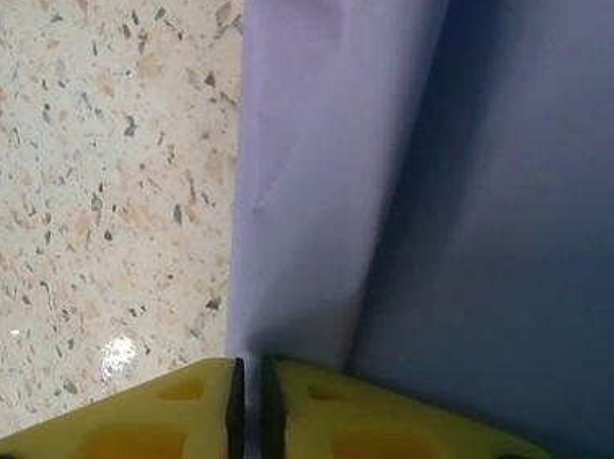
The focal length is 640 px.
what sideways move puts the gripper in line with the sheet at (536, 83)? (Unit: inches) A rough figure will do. 1 in to the right
